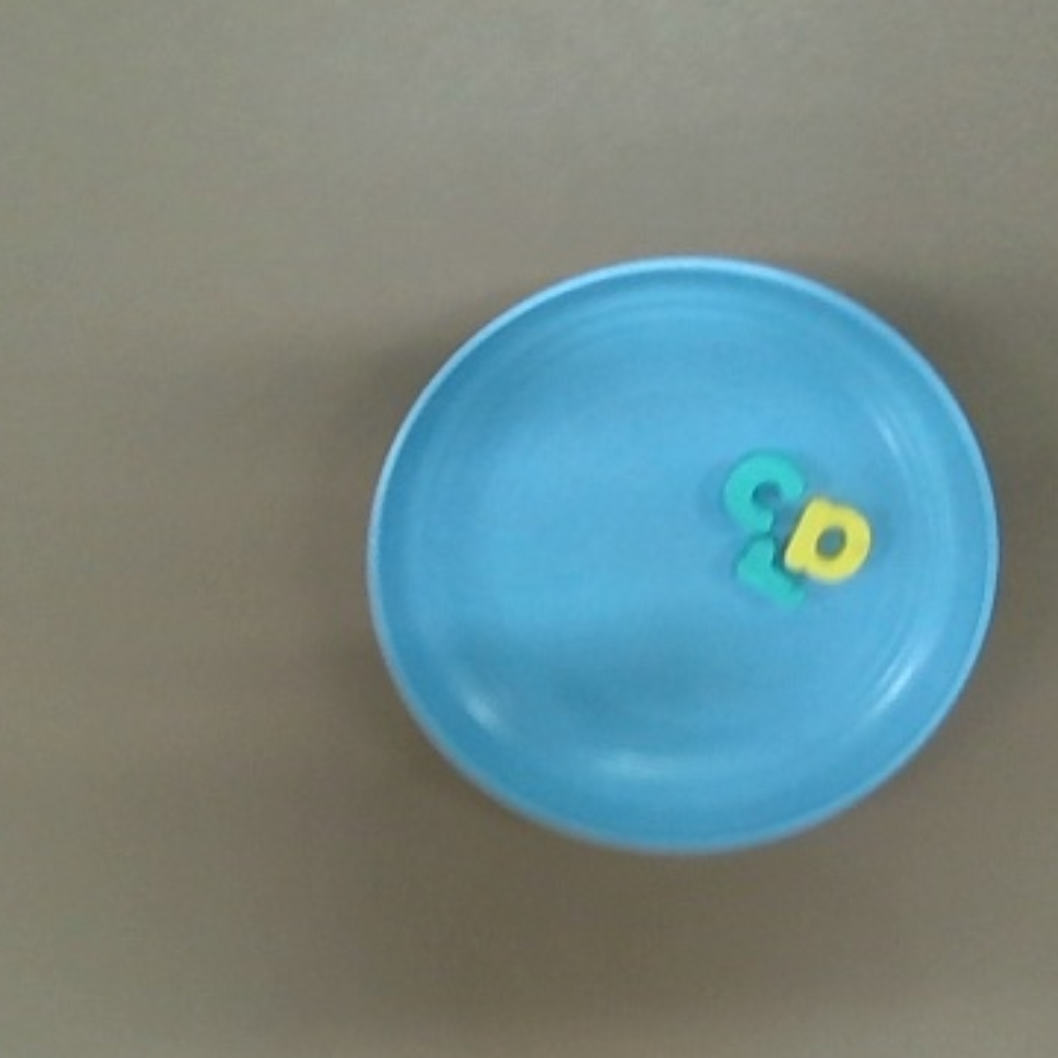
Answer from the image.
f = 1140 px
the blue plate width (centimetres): 19.5
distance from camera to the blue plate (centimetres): 37.4
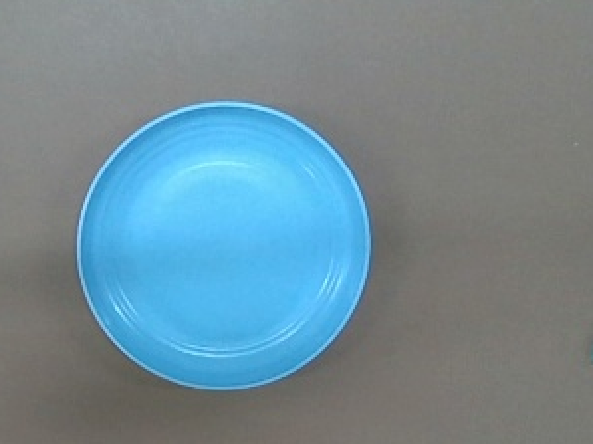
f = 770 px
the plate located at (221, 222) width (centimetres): 19.7
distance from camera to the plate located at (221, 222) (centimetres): 53.4
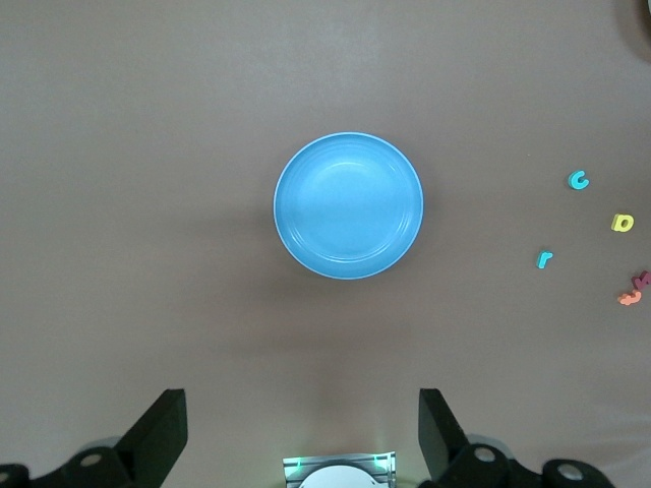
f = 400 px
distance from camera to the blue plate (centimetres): 53.5
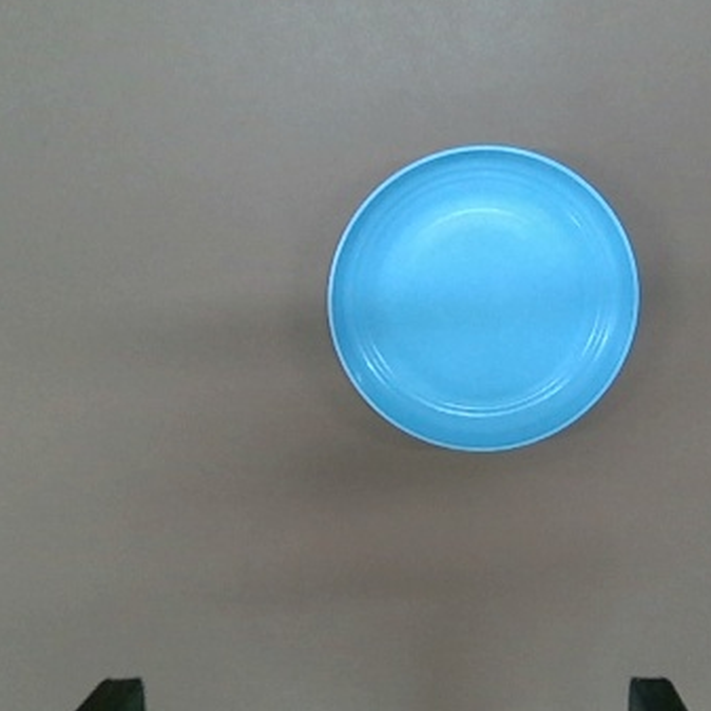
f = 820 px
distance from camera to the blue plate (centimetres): 53.9
